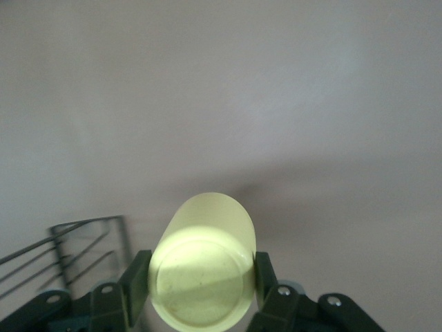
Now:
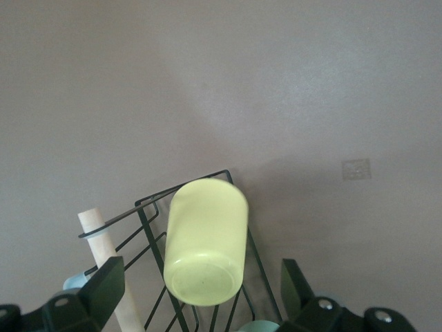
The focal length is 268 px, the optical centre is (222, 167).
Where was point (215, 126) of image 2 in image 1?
[118, 182]
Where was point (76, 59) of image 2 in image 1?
[17, 106]
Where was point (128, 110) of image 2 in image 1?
[54, 155]
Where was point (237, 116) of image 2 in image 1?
[135, 177]
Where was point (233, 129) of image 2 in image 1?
[131, 186]
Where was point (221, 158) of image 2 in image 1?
[120, 206]
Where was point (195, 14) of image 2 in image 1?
[113, 93]
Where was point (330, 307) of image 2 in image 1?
on the gripper
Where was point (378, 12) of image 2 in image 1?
[242, 122]
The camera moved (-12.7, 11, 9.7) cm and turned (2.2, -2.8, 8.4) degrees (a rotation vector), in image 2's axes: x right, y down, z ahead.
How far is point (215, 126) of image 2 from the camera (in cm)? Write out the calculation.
Match in image 1: (118, 182)
Lens distortion: small
Corrected for the turn = (118, 182) rotated by (-2.2, 2.8, -8.4) degrees = (136, 206)
Parallax in y = 206 - 126 = 80 px
Pixels from centre = 206 - 167 = 39 px
Depth = (focal length × move down - pixels from centre × move ahead) / parallax = (268 × 11 - 39 × 9.7) / 80 = (2948 - 378.3) / 80 = 2569.7 / 80 = 32.1 cm
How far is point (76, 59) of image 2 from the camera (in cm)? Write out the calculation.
Match in image 1: (17, 106)
Lens distortion: small
Corrected for the turn = (17, 106) rotated by (-2.2, 2.8, -8.4) degrees = (32, 147)
Parallax in y = 147 - 59 = 88 px
Pixels from centre = 147 - 167 = -20 px
Depth = (focal length × move down - pixels from centre × move ahead) / parallax = (268 × 11 - (-20) × 9.7) / 88 = (2948 - (-194)) / 88 = 3142 / 88 = 35.7 cm
